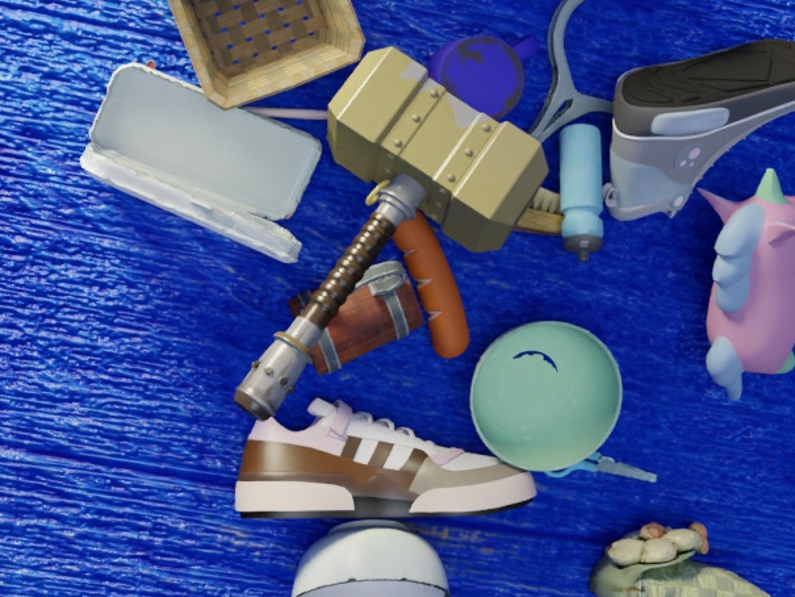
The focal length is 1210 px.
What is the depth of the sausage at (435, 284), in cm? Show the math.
Opposite edges: (409, 219), (459, 355)
Actual size parallel to the image plane ≈ 14.2 cm
Apparent size = √((459 - 409)² + (355 - 219)²) = 145 px
Depth = focal length · actual size / apparent size = 1210 · 14.2 / 145 = 118.5 cm
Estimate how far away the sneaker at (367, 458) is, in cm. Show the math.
Opposite edges: (236, 481), (535, 484)
Actual size parallel to the image plane ≈ 29.3 cm
Apparent size = √((535 - 236)² + (484 - 481)²) = 299 px
Depth = focal length · actual size / apparent size = 1210 · 29.3 / 299 = 118.6 cm
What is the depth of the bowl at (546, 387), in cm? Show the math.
Opposite edges: (469, 396), (623, 396)
Actual size parallel to the image plane ≈ 15.2 cm
Apparent size = 623 - 469 = 154 px
Depth = focal length · actual size / apparent size = 1210 · 15.2 / 154 = 119.4 cm
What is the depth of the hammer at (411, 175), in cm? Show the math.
Opposite edges: (468, 104), (258, 420)
Actual size parallel to the image plane ≈ 32.9 cm
Apparent size = √((468 - 258)² + (420 - 104)²) = 379 px
Depth = focal length · actual size / apparent size = 1210 · 32.9 / 379 = 105.0 cm
